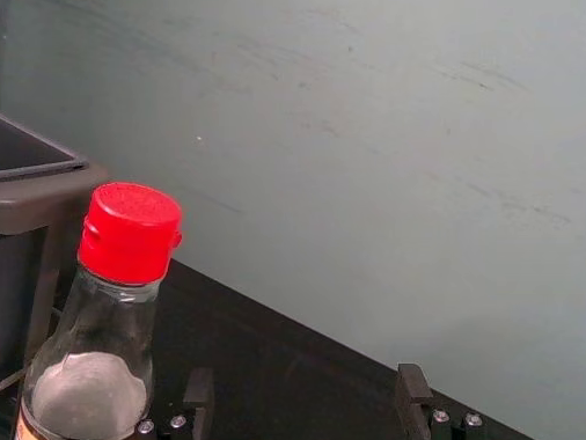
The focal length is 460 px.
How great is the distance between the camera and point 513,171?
0.62 metres

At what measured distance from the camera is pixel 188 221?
780 mm

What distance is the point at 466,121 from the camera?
62.2cm

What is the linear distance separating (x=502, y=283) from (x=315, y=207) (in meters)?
0.29

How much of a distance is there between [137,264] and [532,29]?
1.998 feet

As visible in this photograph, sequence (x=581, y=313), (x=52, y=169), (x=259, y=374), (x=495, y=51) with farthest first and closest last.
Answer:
(x=581, y=313) → (x=495, y=51) → (x=259, y=374) → (x=52, y=169)

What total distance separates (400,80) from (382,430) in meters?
0.46

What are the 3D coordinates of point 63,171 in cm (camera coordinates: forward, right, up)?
(16.6, -8.6, 1.8)

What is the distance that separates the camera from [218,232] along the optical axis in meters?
0.77

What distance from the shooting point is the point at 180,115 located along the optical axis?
72.9 cm

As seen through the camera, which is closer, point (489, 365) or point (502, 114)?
point (502, 114)

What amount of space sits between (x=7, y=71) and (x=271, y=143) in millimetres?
509

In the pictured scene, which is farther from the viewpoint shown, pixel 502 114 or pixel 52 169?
pixel 502 114

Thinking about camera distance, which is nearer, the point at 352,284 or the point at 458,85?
the point at 458,85

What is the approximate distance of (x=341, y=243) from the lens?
719mm

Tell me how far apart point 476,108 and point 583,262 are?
0.26 metres

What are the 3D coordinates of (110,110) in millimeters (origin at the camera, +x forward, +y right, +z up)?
(758, -310, 186)

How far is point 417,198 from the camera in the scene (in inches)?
26.33

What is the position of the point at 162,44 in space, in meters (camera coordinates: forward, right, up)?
(0.703, -0.205, 0.276)

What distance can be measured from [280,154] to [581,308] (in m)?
0.48

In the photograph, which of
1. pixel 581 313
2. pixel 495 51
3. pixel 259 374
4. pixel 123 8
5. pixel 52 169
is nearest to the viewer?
pixel 52 169

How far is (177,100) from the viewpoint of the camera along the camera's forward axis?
0.72 m

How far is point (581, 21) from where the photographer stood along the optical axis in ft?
1.83
